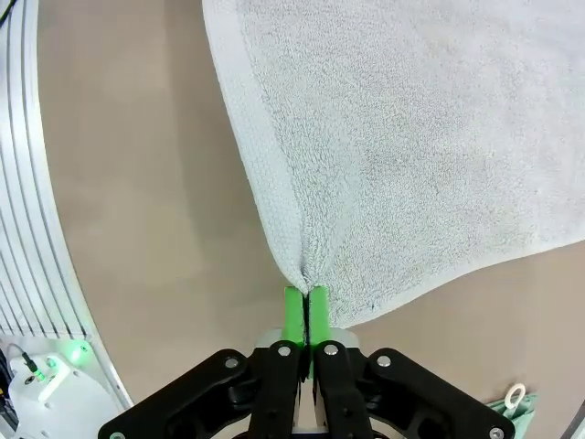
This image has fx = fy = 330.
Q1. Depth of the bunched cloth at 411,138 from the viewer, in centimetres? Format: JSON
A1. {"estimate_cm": 17.8}

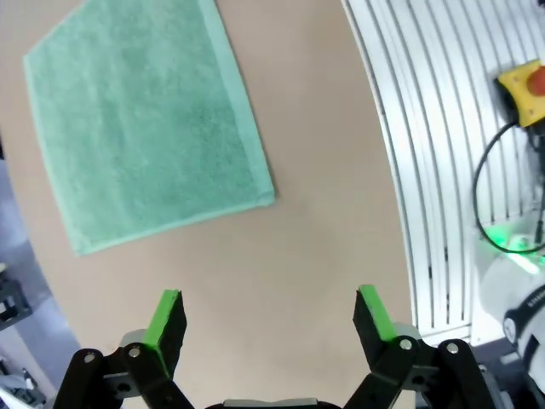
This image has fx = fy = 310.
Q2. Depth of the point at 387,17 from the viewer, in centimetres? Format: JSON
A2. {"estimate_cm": 35.6}

